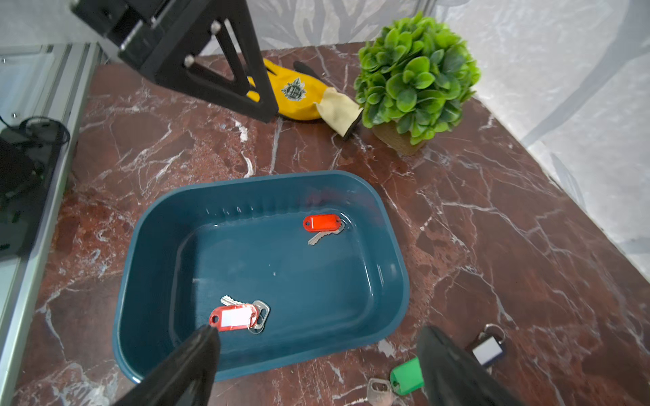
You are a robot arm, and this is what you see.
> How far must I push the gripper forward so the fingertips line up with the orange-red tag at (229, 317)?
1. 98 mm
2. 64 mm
1
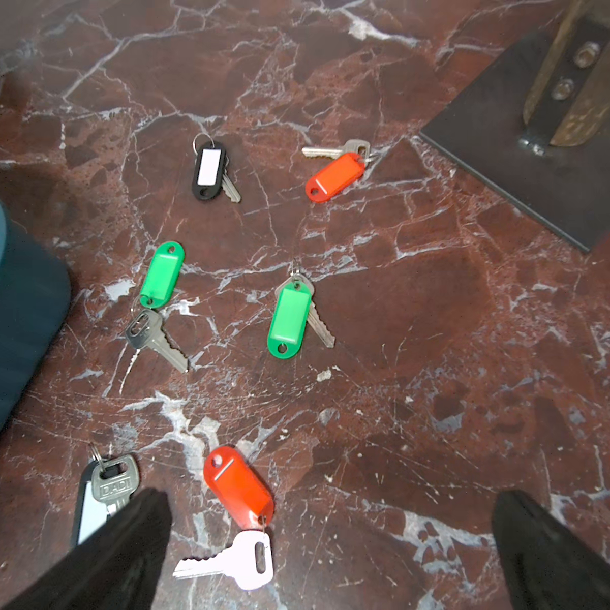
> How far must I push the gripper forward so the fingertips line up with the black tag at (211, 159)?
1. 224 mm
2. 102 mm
1
